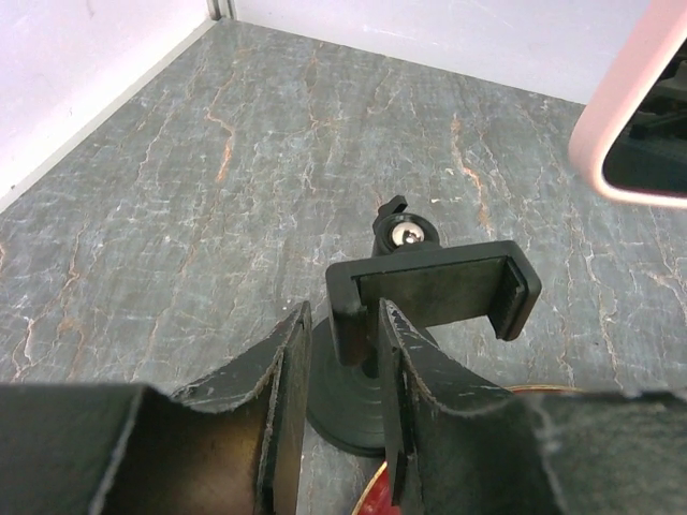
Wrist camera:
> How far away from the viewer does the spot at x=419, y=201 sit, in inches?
16.6 inches
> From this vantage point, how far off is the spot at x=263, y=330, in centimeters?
33.7 centimeters
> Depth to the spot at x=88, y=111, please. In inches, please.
19.2 inches
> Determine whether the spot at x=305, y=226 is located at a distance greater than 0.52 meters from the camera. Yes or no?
No
